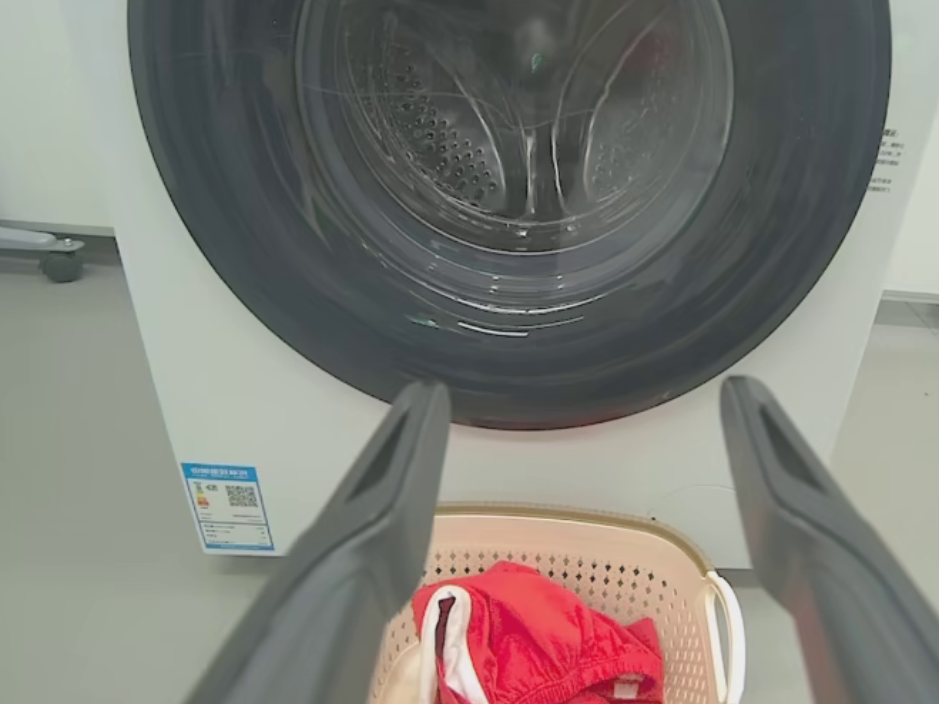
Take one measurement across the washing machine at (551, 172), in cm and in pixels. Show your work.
Physical size: about 55.4 cm
Edge pixels: (107, 172), (911, 172)
Apparent size = 911 - 107 = 804 px
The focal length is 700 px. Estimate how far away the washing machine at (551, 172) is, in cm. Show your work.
Distance = focal length * physical size / apparent size = 700 * 55.4 / 804 = 48.2 cm
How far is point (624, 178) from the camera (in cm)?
51.6
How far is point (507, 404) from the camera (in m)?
0.529
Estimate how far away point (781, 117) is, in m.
0.446
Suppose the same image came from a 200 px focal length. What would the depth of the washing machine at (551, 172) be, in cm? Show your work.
Distance = focal length * physical size / apparent size = 200 * 55.4 / 804 = 13.8 cm
